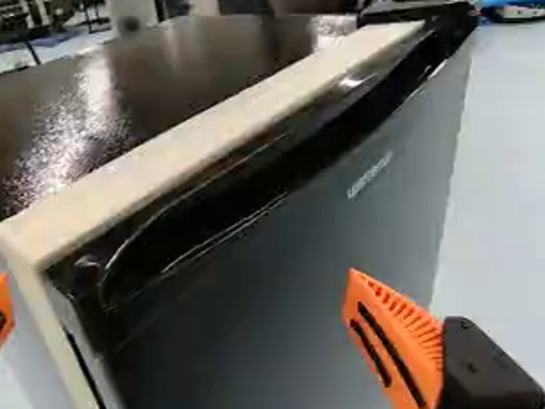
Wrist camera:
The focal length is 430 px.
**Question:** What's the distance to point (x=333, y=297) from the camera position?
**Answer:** 36 centimetres

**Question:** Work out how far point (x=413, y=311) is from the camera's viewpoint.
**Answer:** 16 centimetres

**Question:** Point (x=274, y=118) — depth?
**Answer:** 28 centimetres

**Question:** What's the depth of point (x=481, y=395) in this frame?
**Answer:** 12 centimetres

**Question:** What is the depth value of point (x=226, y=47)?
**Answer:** 45 centimetres

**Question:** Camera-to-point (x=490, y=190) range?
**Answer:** 164 centimetres

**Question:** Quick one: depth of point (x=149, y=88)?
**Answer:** 36 centimetres

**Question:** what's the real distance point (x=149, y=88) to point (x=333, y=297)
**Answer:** 23 centimetres

